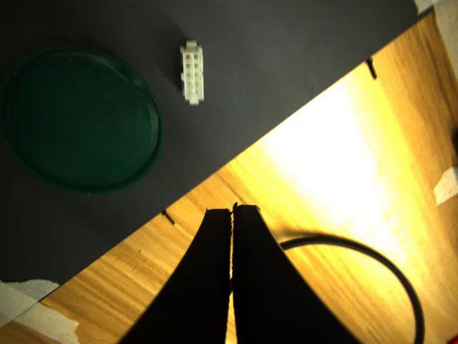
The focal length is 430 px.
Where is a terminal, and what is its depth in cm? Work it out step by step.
Location: (191, 71)
Opposite edges: (191, 40), (193, 104)
Size in the image = sqrt((193 - 191)^2 + (104 - 40)^2) = 64 px
Actual size: about 3.1 cm
Distance = focal length * actual size / size in the image = 430 * 3.1 / 64 = 20.8 cm
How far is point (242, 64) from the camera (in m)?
0.219
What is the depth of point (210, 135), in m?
0.233
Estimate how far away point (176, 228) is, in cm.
25.9
